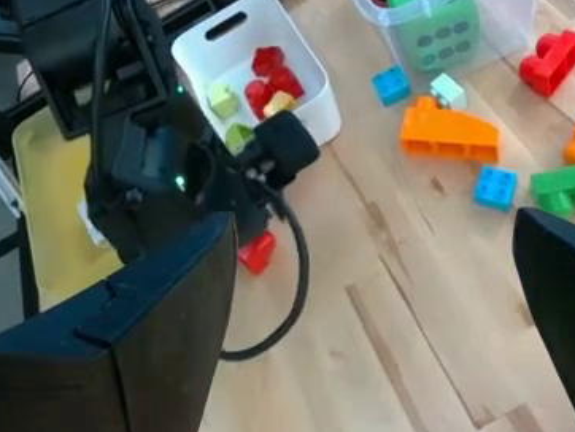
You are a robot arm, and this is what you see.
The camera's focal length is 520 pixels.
**How far from the camera would you say the green die at (440, 37) is (mm)? A rough figure will do. Leave out the unit.**
497

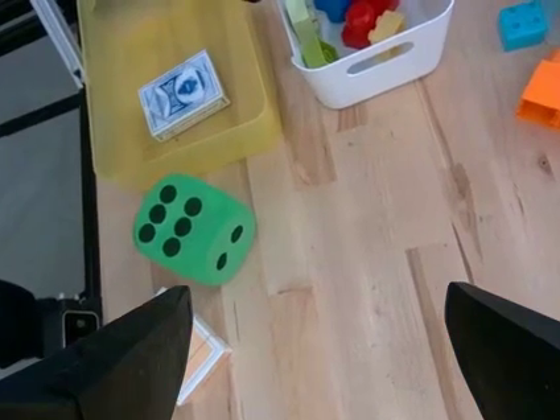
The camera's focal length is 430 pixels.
**How far from the camera would you say the green die at (194, 223) is (mm)? A rough figure will do. Leave out the unit.**
355

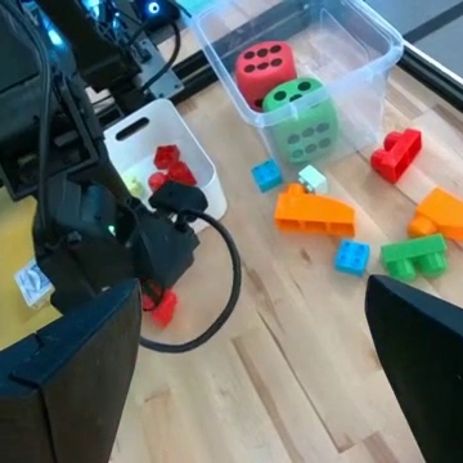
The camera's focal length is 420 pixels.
**How far from the camera would you say the green die at (304, 135) is (mm)? A rough figure will do. Leave out the unit.**
497

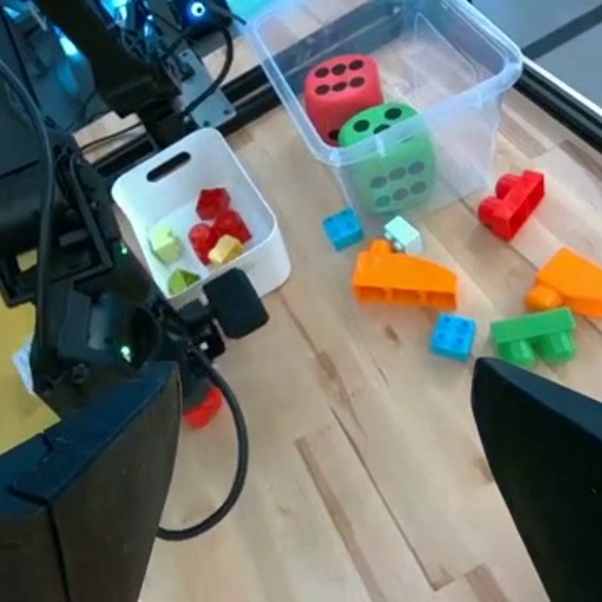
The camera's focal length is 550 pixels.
**How far from the camera would you say the green die at (392, 178) is (mm)? A rough figure will do. Leave out the unit.**
497

